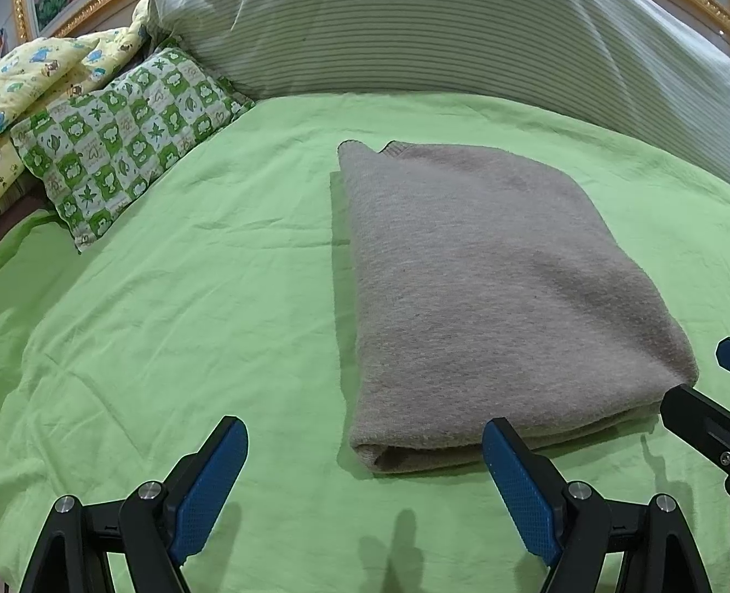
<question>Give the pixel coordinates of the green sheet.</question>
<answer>(179, 317)</answer>
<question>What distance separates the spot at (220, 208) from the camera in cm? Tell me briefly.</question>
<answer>34.2 cm or so.</answer>
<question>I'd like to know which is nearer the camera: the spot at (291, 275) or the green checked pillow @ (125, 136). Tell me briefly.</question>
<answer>It's the spot at (291, 275).</answer>
